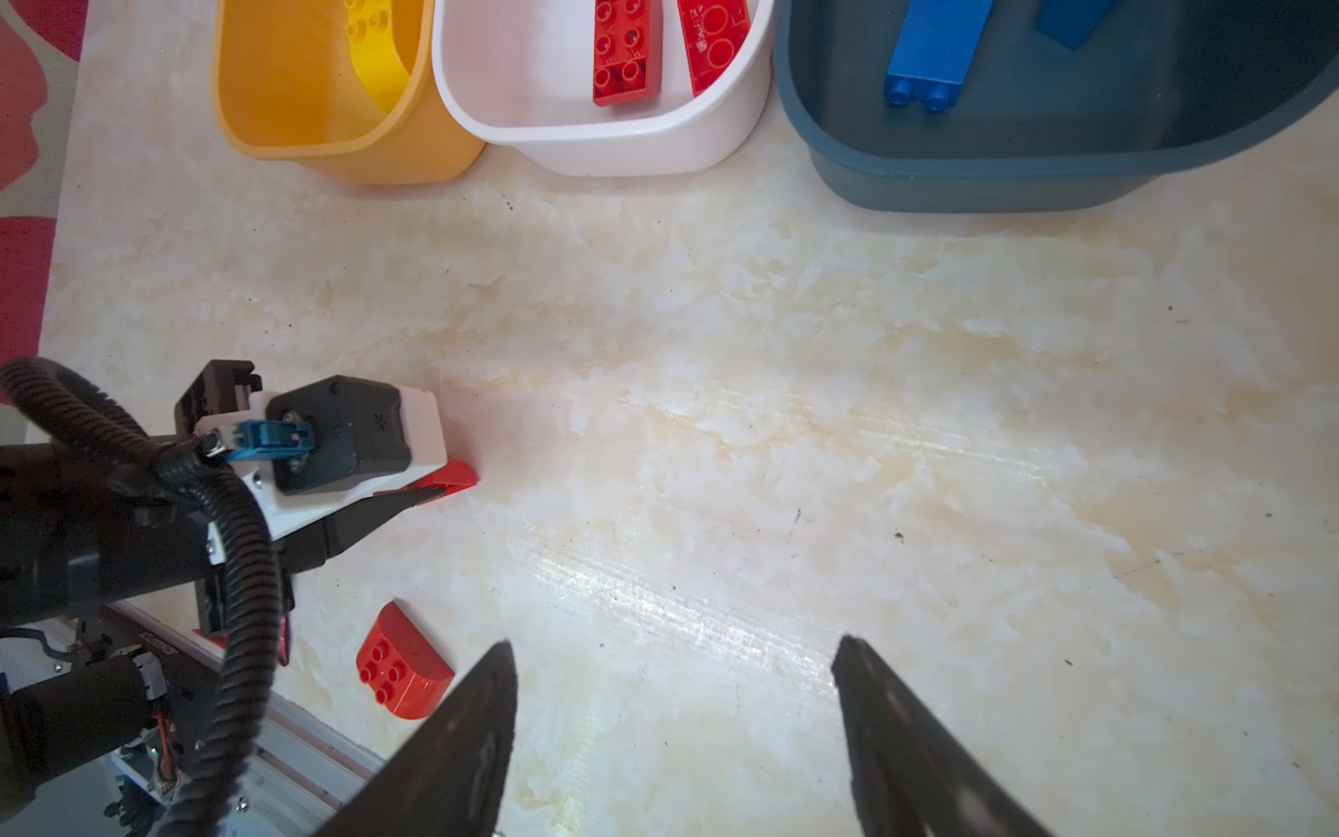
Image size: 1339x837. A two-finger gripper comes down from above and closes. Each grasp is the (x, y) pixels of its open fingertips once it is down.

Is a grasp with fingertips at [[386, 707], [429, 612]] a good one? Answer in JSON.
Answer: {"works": true}

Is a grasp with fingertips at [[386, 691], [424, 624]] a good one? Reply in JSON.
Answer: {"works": true}

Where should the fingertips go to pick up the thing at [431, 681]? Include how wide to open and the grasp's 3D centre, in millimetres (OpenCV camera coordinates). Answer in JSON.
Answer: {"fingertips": [[404, 591], [411, 730]], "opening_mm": 80, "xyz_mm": [-169, 154, 295]}

